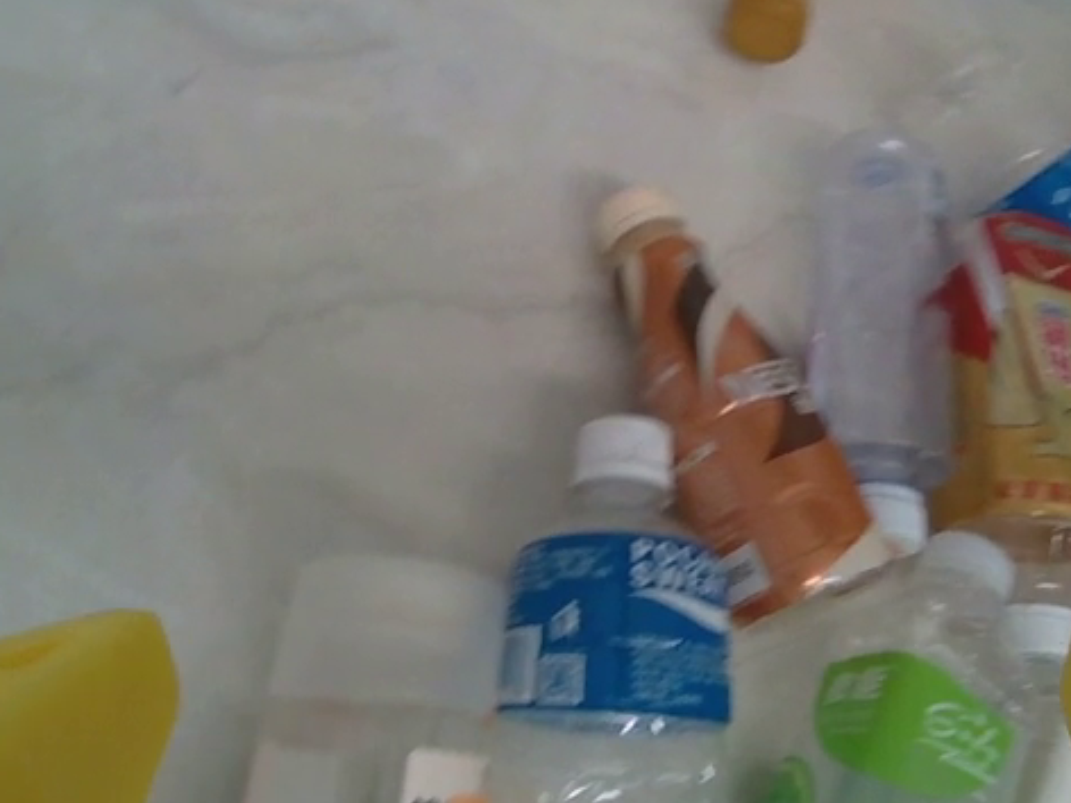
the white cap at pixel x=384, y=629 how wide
About 3.9 cm across.
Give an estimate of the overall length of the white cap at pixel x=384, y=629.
Maybe 5.9 cm.
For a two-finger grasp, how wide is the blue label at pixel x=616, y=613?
Something like 6.0 cm.
